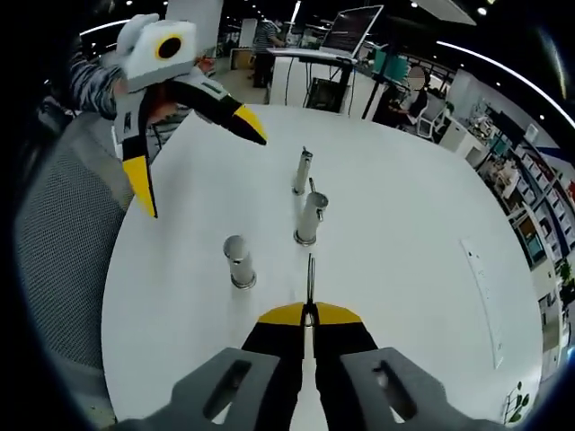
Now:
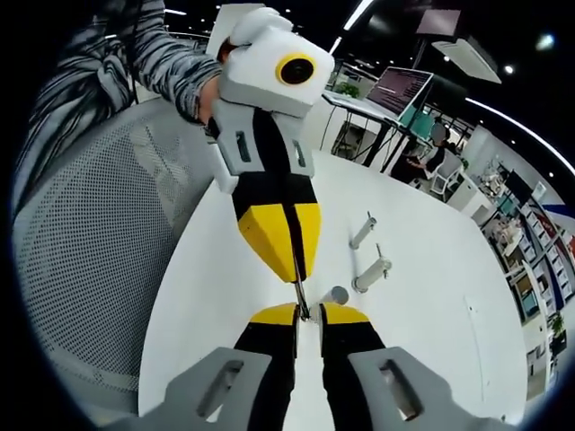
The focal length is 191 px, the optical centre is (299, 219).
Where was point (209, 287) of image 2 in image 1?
[140, 256]
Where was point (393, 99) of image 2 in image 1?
[345, 39]
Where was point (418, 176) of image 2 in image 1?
[402, 122]
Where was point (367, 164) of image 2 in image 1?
[337, 110]
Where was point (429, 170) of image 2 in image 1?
[413, 115]
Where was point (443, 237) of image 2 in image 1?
[426, 172]
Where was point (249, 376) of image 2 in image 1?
on the gripper
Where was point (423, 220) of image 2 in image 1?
[398, 154]
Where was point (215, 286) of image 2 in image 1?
[144, 255]
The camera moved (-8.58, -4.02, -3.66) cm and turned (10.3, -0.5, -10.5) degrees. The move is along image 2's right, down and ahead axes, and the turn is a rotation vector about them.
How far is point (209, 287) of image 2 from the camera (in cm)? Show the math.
Same point in image 1: (140, 256)
Lens distortion: too large to triangulate
Estimated depth ≈ 18.9 cm
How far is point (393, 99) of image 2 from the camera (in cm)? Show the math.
Same point in image 1: (345, 39)
Lens distortion: too large to triangulate
Estimated depth ≈ 54.1 cm
